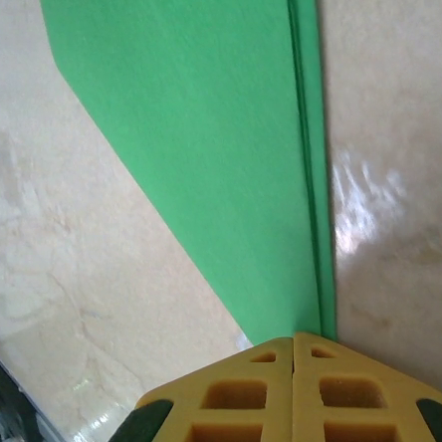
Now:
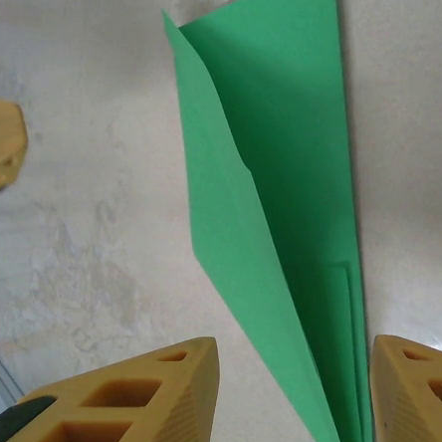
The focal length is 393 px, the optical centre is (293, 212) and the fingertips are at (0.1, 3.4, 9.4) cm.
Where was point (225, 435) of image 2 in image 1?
[136, 331]
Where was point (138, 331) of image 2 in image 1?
[26, 208]
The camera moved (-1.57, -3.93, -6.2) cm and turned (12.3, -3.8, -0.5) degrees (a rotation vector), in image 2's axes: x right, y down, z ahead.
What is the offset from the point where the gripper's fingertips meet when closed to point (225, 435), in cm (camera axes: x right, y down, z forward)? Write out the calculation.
Match in image 1: (136, 331)
Lens distortion: small
Without the rotation = (136, 331) rotated by (-12.3, 3.8, 0.5) degrees = (151, 425)
Disparity in x = 151 - 225 = -74 px
Pixels from centre = 151 - 293 = -142 px
Depth = (focal length * move right - pixels from centre * move ahead) / disparity = (393 * (-1.57) - (-142) * (-6.2)) / (-74) = (-617.01 - 880.4) / (-74) = -1497.41 / (-74) = 20.2 cm
Right of the camera = (x - centre x) * depth / focal length = (225 - 293) * 20.2 / 393 = -3.5 cm
Down from the camera = (y - centre y) * depth / focal length = (435 - 212) * 20.2 / 393 = 11.5 cm
From the fingertips = (right, down, depth) - fingertips = (-3.5, 11.5, 20.2) - (0.1, 3.4, 9.4) = (-3.6, 8.1, 10.8) cm
Would closing now pinch that exact spot? no
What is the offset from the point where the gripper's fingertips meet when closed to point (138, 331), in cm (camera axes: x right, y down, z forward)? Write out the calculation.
Match in image 1: (26, 208)
Lens distortion: small
Without the rotation = (26, 208) rotated by (-12.3, 3.8, 0.5) degrees = (57, 290)
Disparity in x = 57 - 138 = -81 px
Pixels from centre = 57 - 293 = -236 px
Depth = (focal length * move right - pixels from centre * move ahead) / disparity = (393 * (-1.57) - (-236) * (-6.2)) / (-81) = (-617.01 - 1463.2) / (-81) = -2080.21 / (-81) = 25.7 cm
Right of the camera = (x - centre x) * depth / focal length = (138 - 293) * 25.7 / 393 = -10.1 cm
Down from the camera = (y - centre y) * depth / focal length = (331 - 212) * 25.7 / 393 = 7.8 cm
From the fingertips = (right, down, depth) - fingertips = (-10.1, 7.8, 25.7) - (0.1, 3.4, 9.4) = (-10.2, 4.4, 16.3) cm
Would closing now pinch that exact spot? no
